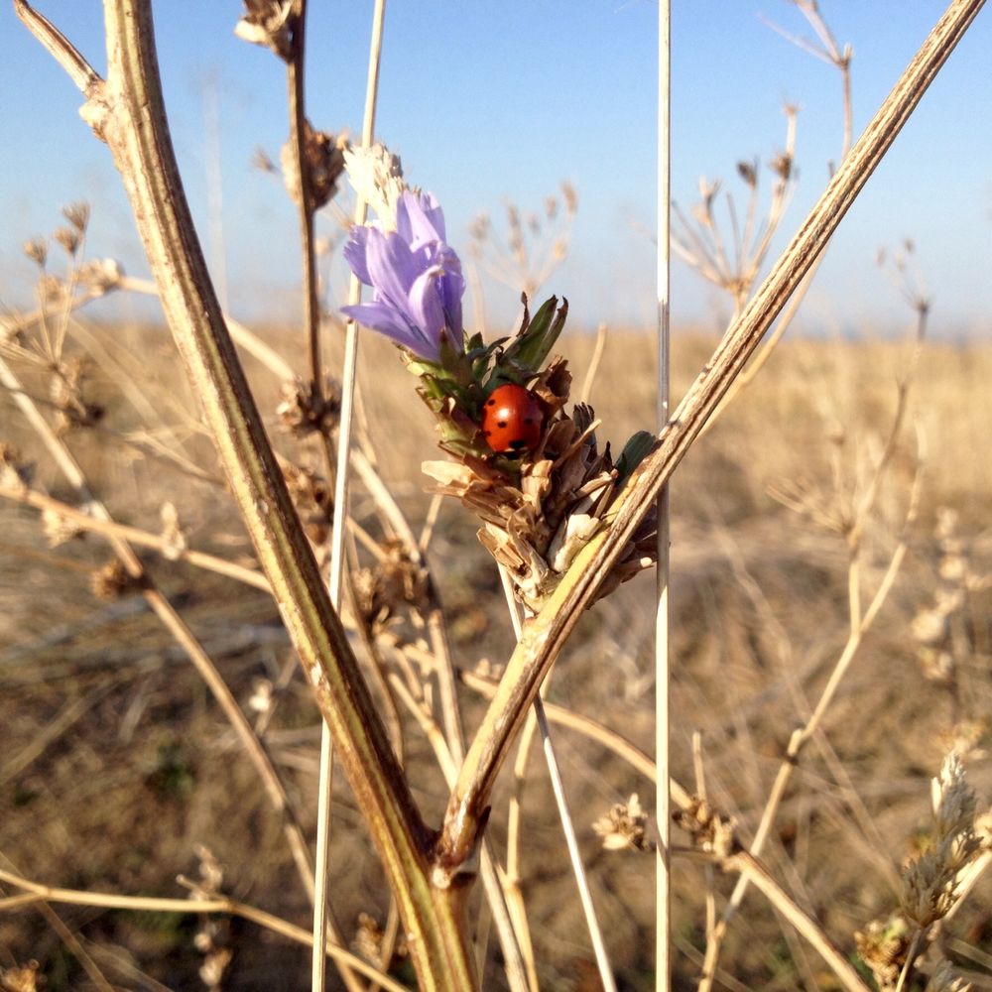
Input: distance from the dried flower cluster @ column 469, row 372 to the purple flower @ column 409, row 279 (centimetres)? No need to be exact.
Output: 1
Input: distance from the thin pale stalk @ column 591, row 734 to the red ladybug shell @ column 512, row 420 (centimetres)? No need to be exact.
Output: 8
Input: Determine whether the purple flower @ column 409, row 279 is narrower than 3 cm. (yes/no)
Output: Yes.
Input: Can I get the width of the dried flower cluster @ column 469, row 372 (centimetres)? No need to be exact.
Output: 2
Input: Please tell me how long the dried flower cluster @ column 469, row 372 is. Answer in centimetres. No need to be exact.
Output: 5
